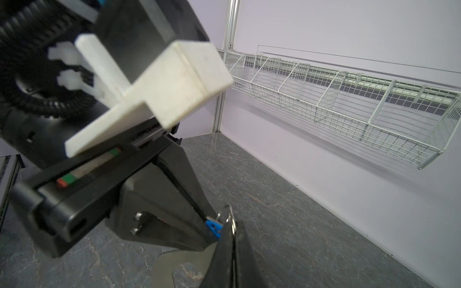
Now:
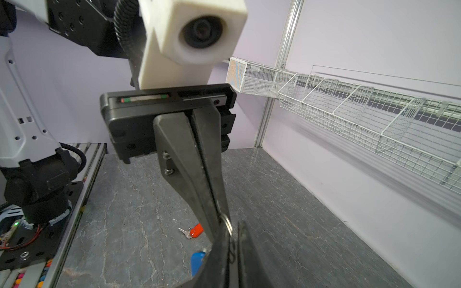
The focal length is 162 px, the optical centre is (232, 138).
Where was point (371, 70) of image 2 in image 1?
[306, 48]
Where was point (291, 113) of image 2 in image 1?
[243, 95]
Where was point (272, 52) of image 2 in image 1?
[218, 32]
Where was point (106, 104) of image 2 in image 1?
moved
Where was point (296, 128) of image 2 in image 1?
[249, 109]
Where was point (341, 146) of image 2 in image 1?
[288, 120]
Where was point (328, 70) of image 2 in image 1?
[271, 50]
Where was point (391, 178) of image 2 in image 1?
[327, 142]
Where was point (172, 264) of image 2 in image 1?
[134, 271]
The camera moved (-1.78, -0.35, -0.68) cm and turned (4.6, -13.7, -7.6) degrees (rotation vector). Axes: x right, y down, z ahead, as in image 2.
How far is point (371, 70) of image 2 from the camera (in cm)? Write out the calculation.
Match in image 1: (306, 48)
Lens distortion: small, but non-square pixels can throw off triangulation
Depth ≈ 48.0 cm
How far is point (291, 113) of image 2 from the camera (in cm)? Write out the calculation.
Match in image 1: (243, 95)
Lens distortion: small
With the camera's turn undone = (243, 95) rotated by (-4.6, 13.7, 7.6) degrees = (288, 111)
Parallax in x = 288 − 291 = -3 px, too small to triangulate
Depth ≈ 76.8 cm
